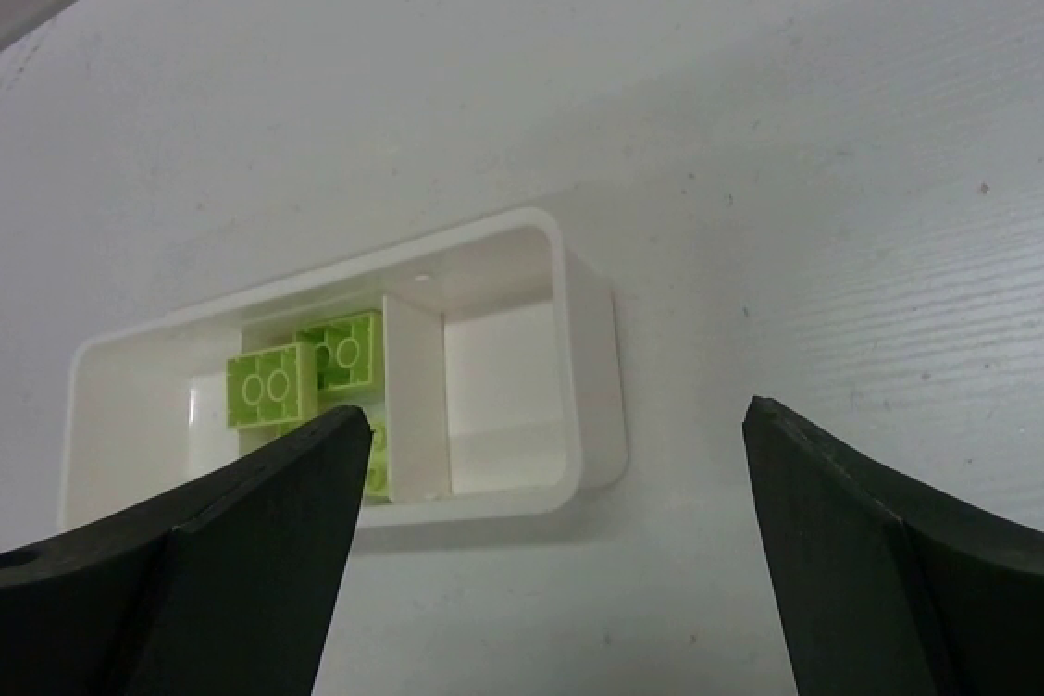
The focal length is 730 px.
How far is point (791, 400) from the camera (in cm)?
25.4
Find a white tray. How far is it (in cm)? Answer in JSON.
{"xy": [500, 406], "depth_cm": 30.2}
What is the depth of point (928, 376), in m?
0.235
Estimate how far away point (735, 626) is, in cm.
24.8
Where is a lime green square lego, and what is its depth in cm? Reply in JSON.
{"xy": [271, 382], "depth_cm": 30.3}
